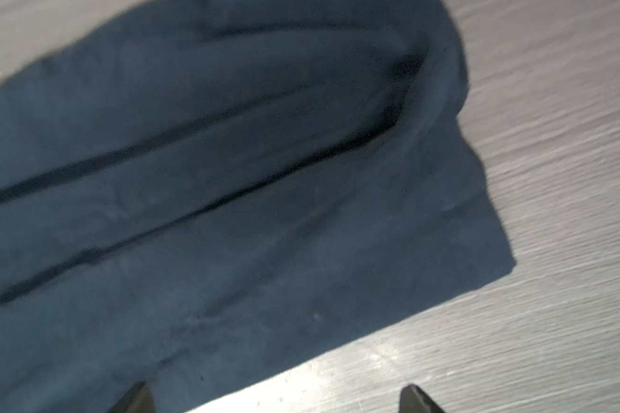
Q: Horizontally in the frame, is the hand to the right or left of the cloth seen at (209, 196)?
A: right
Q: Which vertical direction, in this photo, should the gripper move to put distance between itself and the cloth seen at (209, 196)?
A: down
